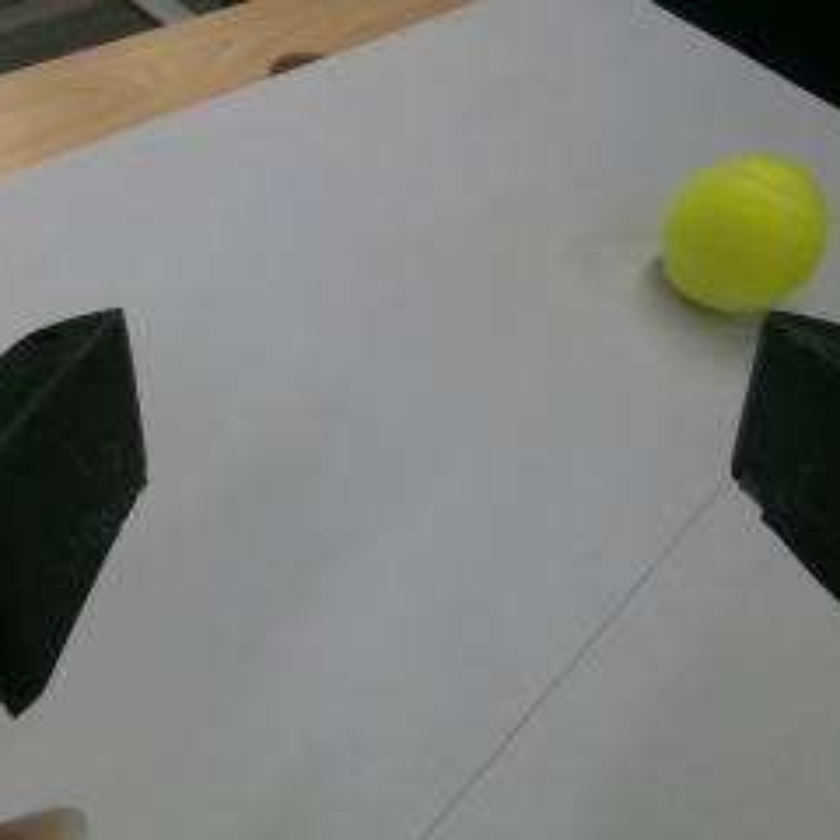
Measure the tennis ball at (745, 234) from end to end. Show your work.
Real size ≈ 6.1 cm
Edge pixels: (745, 159), (745, 309)
Size in pixels = 309 - 159 = 150 px
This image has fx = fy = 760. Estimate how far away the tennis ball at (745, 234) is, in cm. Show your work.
Depth = focal length · real size / size in pixels = 760 · 6.1 / 150 = 30.9 cm
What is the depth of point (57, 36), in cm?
158.7
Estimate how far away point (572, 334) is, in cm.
32.4
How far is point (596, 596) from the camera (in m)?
0.251
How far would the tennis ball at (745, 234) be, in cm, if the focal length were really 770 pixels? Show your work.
Depth = focal length · real size / size in pixels = 770 · 6.1 / 150 = 31.3 cm
